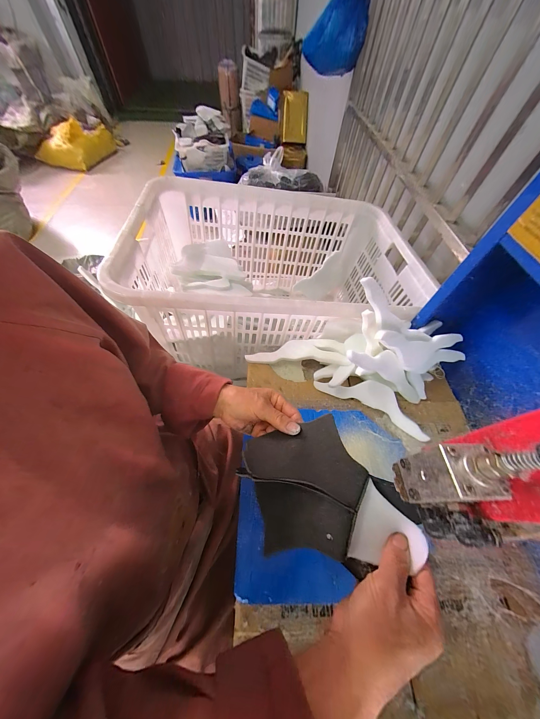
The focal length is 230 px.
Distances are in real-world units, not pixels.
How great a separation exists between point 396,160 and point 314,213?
0.32m

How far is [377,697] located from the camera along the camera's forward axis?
16.8cm

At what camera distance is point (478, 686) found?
30.8 centimetres

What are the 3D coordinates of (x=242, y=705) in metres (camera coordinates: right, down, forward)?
(-0.022, 0.275, 0.180)

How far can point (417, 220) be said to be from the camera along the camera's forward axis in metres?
0.69

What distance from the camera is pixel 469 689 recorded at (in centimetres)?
30.6

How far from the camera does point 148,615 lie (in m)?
0.28

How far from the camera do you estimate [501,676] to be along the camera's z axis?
312 millimetres

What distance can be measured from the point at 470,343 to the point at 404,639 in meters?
0.51

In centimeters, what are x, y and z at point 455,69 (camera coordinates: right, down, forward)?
(44.2, -69.0, 54.2)

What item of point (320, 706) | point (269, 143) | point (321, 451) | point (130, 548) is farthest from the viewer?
point (269, 143)

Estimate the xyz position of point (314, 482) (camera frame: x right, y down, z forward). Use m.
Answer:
(0.053, 0.146, 0.270)

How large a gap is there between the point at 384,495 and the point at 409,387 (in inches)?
11.66

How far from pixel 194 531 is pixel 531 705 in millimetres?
502

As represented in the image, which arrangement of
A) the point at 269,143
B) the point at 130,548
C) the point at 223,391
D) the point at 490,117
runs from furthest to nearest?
the point at 269,143 > the point at 490,117 > the point at 223,391 > the point at 130,548

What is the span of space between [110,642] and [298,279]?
41.64 inches

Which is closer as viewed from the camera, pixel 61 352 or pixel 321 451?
pixel 61 352

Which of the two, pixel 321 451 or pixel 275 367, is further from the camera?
pixel 275 367

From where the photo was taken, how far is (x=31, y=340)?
18.6 centimetres

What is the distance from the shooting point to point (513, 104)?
0.48 meters

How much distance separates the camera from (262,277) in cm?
103.0

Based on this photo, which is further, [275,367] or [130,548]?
[275,367]

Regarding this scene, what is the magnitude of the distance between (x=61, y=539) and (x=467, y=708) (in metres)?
0.54
